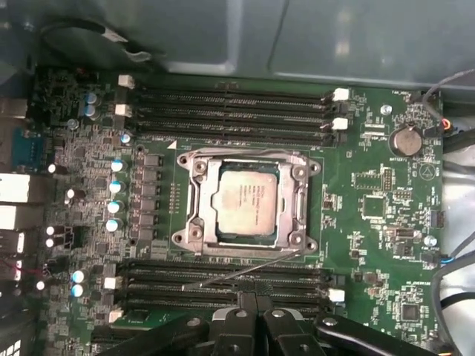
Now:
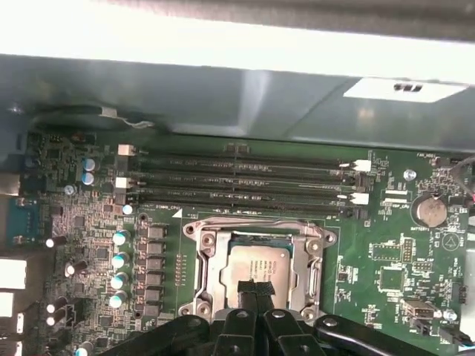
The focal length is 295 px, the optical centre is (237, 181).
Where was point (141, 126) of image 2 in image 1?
[139, 59]
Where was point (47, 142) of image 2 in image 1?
[52, 82]
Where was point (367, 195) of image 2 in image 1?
[345, 120]
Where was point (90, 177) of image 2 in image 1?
[91, 109]
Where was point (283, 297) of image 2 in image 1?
[272, 220]
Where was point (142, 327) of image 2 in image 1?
[137, 254]
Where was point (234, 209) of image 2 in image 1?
[225, 140]
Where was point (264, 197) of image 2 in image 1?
[253, 129]
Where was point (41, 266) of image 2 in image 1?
[43, 190]
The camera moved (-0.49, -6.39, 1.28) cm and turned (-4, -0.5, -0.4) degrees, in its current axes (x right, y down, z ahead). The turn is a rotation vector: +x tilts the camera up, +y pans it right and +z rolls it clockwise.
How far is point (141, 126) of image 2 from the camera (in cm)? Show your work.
Match in image 1: (139, 59)
Lens distortion: small
Corrected for the turn = (139, 59) rotated by (4, 0.5, 0.4) degrees = (140, 34)
Disparity in y = 34 - 126 = -92 px
Pixels from centre = 34 - 181 = -147 px
Depth = (focal length × move down - pixels from centre × move ahead) / disparity = (295 × (-6.39) - (-147) × 1.28) / (-92) = (-1885.05 - (-188.16)) / (-92) = -1696.89 / (-92) = 18.4 cm
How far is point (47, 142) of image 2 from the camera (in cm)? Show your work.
Match in image 1: (52, 82)
Lens distortion: small
Corrected for the turn = (52, 82) rotated by (4, 0.5, 0.4) degrees = (51, 58)
Disparity in y = 58 - 142 = -84 px
Pixels from centre = 58 - 181 = -123 px
Depth = (focal length × move down - pixels from centre × move ahead) / disparity = (295 × (-6.39) - (-123) × 1.28) / (-84) = (-1885.05 - (-157.44)) / (-84) = -1727.61 / (-84) = 20.6 cm
